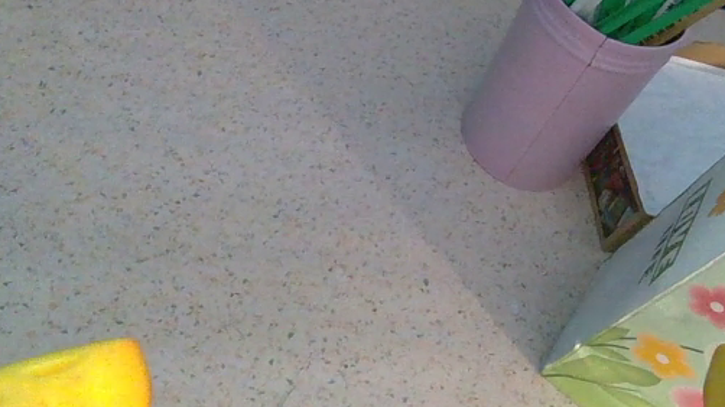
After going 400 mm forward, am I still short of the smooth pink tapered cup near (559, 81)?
no
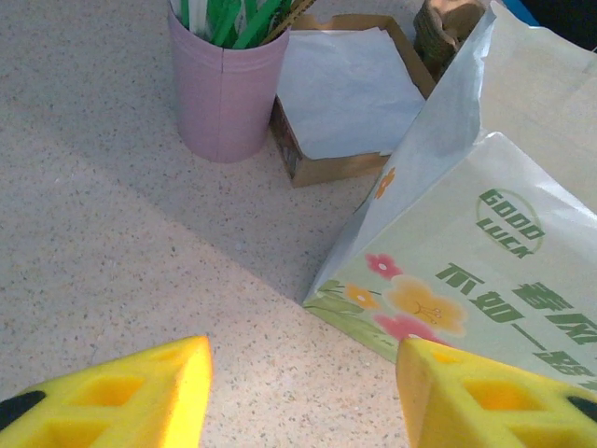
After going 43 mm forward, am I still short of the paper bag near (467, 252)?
yes
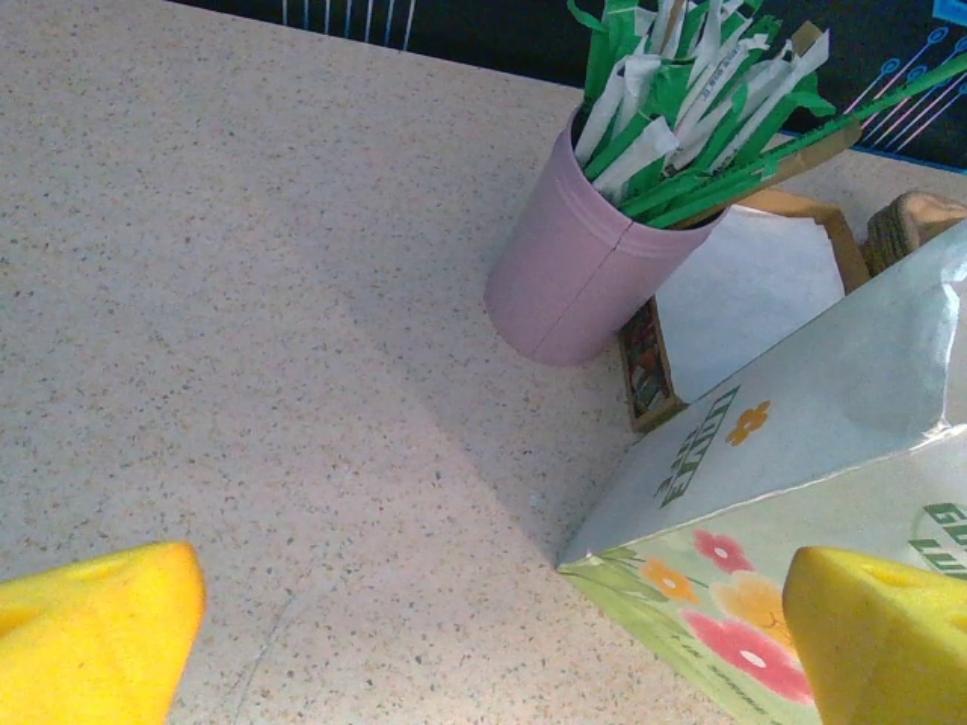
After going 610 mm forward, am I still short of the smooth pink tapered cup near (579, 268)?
no
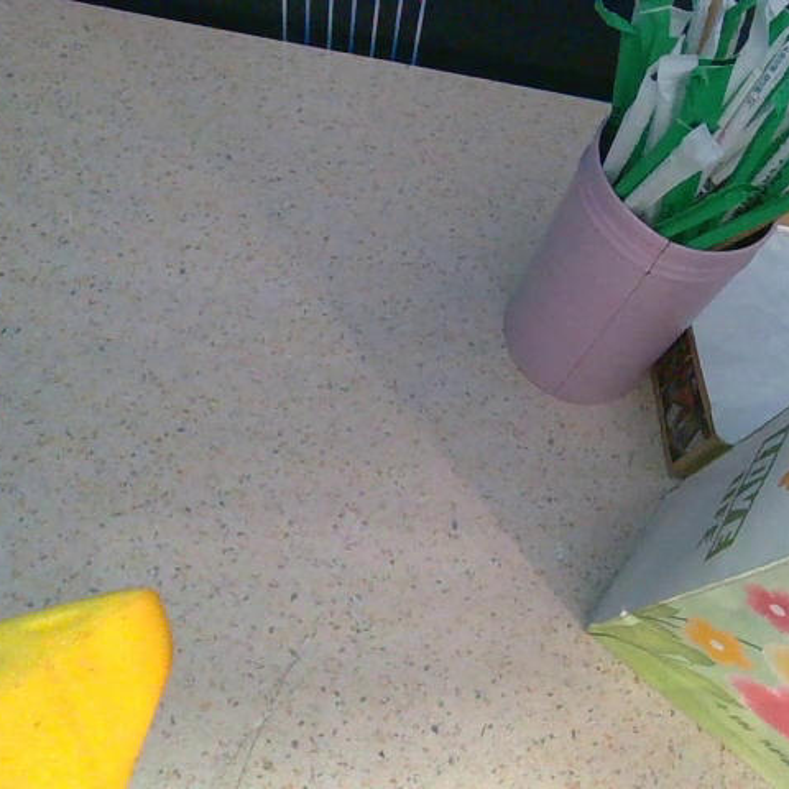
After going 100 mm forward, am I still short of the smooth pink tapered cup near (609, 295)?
yes
